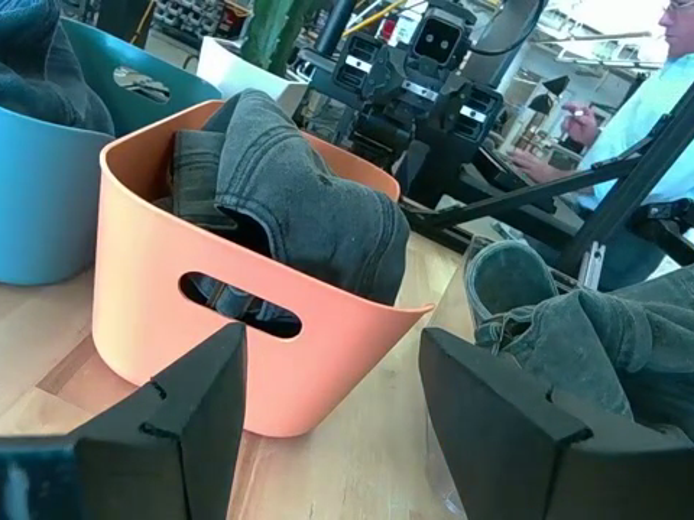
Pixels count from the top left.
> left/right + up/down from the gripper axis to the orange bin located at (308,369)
Left 5 millimetres / down 76 millimetres
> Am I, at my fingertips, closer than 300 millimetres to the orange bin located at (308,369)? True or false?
True
